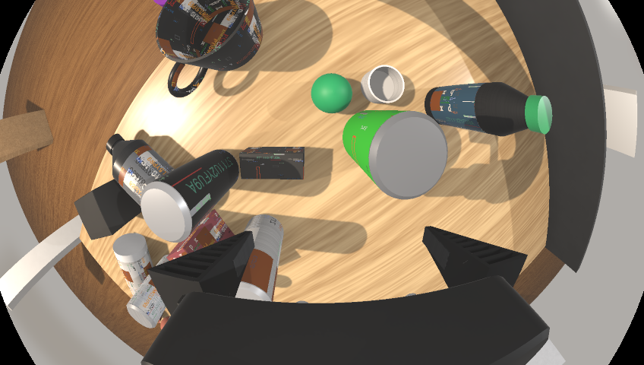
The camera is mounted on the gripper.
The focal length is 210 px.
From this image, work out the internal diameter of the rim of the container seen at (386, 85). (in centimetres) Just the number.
3.9
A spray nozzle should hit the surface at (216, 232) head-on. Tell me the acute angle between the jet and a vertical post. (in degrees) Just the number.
90
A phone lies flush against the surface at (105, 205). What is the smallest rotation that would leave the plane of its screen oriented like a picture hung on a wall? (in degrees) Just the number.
0
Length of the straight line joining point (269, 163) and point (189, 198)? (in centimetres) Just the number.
9.7
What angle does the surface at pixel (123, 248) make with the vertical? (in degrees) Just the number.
0
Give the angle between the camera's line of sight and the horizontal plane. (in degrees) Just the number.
71
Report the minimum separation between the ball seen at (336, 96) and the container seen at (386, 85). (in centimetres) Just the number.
1.6
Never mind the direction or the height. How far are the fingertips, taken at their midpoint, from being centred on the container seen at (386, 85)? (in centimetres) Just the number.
12.6
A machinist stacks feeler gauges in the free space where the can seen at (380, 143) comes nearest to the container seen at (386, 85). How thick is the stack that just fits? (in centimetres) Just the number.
1.0
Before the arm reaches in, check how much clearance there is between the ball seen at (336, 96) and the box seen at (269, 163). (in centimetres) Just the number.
4.7
